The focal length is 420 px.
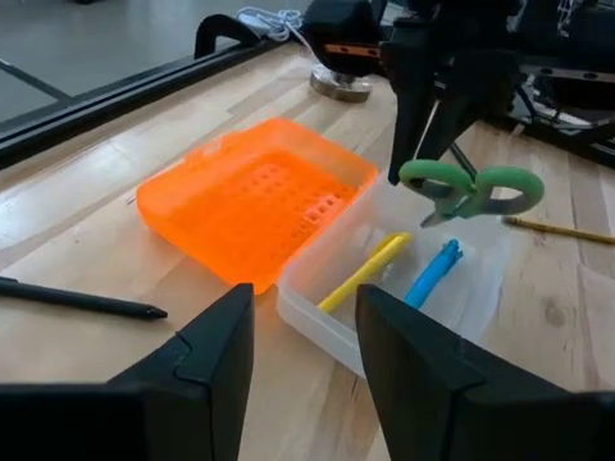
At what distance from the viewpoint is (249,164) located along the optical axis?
0.417 meters

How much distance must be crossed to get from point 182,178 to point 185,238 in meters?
0.073

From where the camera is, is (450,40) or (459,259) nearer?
(450,40)

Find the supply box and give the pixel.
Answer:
[374, 277]

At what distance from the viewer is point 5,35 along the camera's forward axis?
248.7 cm

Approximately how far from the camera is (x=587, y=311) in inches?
15.65

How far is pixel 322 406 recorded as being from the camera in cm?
26.0

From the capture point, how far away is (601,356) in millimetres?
358

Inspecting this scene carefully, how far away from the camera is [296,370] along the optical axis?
274 mm

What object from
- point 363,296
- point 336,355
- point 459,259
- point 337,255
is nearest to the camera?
point 363,296

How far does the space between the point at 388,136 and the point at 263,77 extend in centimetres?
20.7

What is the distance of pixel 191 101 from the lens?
0.508 m

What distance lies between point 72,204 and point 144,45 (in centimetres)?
300.2

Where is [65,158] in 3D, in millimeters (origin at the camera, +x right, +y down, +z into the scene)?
(-227, -68, 371)

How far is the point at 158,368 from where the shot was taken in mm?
62

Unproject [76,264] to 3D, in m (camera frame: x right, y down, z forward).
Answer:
(-0.169, 0.025, 0.288)

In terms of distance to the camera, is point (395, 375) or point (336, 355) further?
point (336, 355)

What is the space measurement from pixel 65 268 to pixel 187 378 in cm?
27.2
